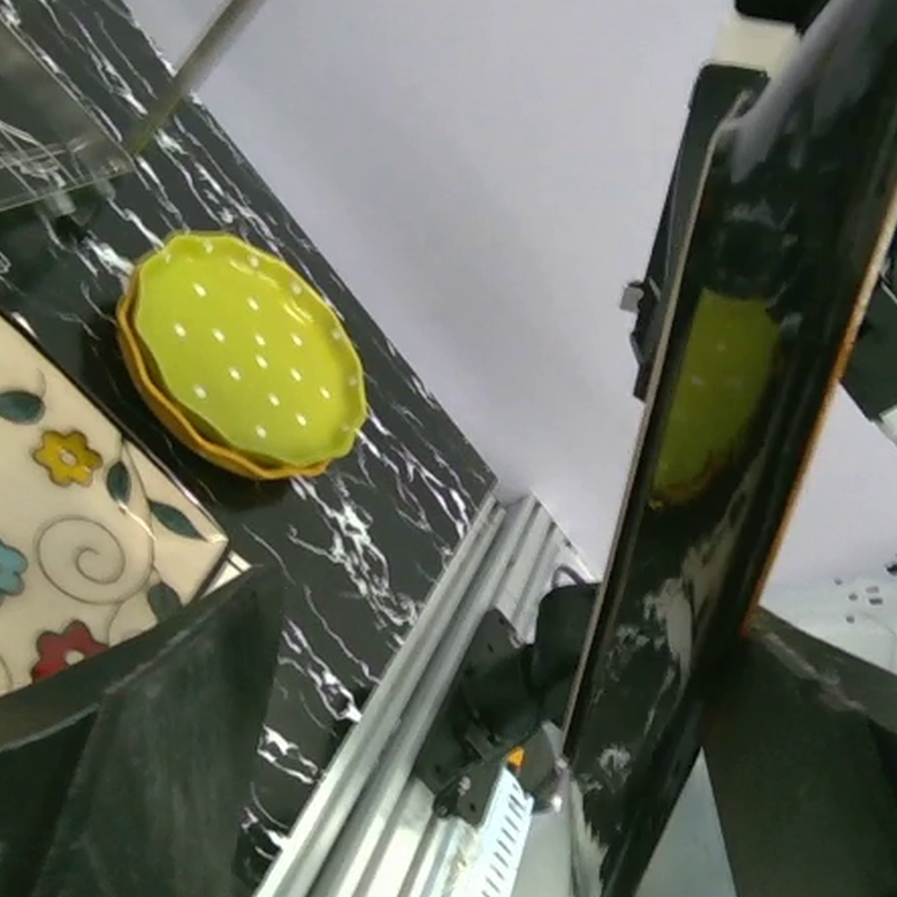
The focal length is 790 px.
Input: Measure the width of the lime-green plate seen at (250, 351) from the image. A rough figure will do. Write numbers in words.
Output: Nineteen centimetres
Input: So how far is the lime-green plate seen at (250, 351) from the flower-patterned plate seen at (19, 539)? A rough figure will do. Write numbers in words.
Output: Twenty-five centimetres
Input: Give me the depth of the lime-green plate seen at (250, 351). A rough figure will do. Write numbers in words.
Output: Fifty-nine centimetres
